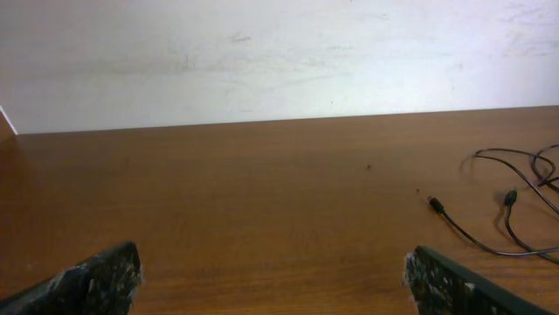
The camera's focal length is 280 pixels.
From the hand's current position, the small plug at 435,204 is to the right.
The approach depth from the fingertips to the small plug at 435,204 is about 23 centimeters.
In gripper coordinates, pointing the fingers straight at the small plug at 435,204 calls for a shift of 20 centimeters right and 14 centimeters down.
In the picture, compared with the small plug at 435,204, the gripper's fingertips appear lower.
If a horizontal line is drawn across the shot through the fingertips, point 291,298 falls below it.
